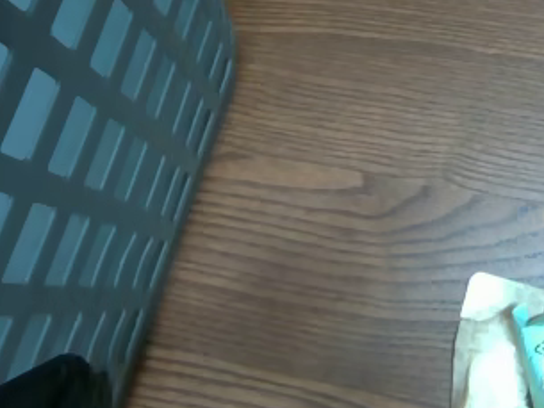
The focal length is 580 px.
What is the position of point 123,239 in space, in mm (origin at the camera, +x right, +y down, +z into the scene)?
(-67, 16, 288)

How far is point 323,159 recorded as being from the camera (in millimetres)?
354

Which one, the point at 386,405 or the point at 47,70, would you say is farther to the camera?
the point at 386,405

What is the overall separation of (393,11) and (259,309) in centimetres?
20.3

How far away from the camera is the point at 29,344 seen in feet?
0.778

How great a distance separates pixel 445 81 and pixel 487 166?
6.0 centimetres

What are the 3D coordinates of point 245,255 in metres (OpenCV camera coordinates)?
(-0.014, 0.031, 0.355)

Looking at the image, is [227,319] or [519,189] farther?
[227,319]

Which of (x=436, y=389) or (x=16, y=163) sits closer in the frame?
(x=16, y=163)

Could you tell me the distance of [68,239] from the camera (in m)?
0.242

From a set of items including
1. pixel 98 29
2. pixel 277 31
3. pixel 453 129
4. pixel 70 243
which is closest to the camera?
pixel 98 29

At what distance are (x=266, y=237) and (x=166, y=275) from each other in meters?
0.062

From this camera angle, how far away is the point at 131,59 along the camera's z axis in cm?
24.7

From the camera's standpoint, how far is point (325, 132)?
35.7 cm

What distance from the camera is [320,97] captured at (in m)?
0.362

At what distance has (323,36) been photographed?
1.212 feet

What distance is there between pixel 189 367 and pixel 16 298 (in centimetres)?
14.9

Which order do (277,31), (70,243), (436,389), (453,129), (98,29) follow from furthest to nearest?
(277,31) → (453,129) → (436,389) → (70,243) → (98,29)

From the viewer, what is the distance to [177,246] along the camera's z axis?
367 mm

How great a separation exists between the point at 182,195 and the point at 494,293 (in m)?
0.185

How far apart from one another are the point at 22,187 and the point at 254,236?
16.8 cm

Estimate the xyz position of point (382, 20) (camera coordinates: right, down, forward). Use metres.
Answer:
(0.071, -0.118, 0.361)

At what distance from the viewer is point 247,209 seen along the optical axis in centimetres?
36.0
